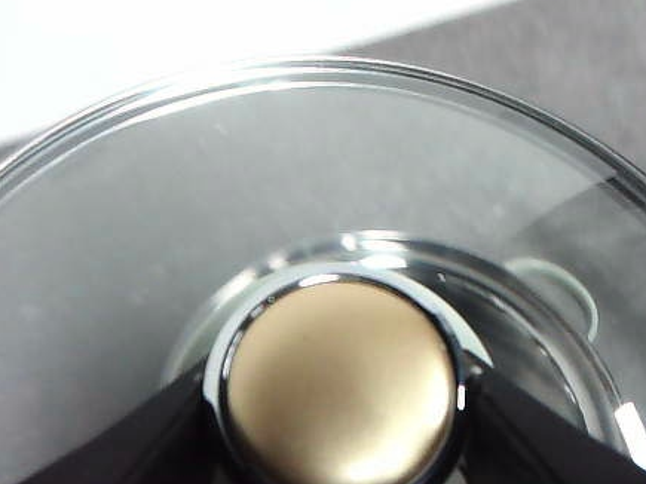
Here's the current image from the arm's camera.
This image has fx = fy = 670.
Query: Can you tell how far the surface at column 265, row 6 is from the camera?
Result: Around 68.5 cm.
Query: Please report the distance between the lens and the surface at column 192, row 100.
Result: Around 20.4 cm.
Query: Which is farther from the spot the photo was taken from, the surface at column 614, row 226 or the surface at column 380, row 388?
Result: The surface at column 614, row 226.
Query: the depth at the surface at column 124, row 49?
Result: Around 64.4 cm.
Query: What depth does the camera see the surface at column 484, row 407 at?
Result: Around 10.7 cm.
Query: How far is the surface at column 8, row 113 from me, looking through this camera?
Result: Around 63.4 cm.
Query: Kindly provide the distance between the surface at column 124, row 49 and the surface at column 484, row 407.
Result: Around 61.4 cm.
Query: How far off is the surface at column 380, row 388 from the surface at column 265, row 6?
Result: Around 64.1 cm.
